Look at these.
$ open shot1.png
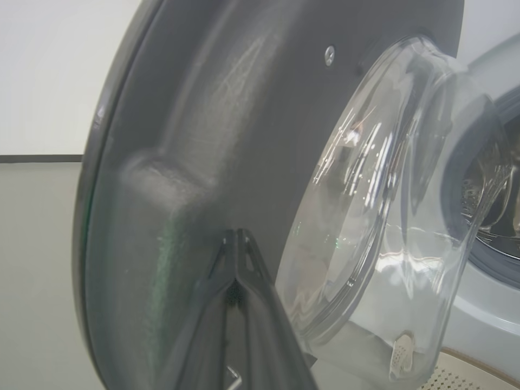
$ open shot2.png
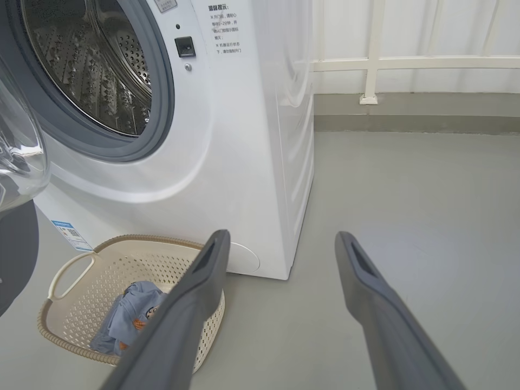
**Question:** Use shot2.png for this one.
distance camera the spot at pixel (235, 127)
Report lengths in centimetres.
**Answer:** 34.2

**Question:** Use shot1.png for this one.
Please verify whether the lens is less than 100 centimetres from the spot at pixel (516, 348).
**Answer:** yes

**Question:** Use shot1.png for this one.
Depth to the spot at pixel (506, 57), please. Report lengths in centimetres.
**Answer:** 32.9

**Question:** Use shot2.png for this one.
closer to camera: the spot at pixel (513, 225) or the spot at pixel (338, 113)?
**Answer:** spot at pixel (513, 225)

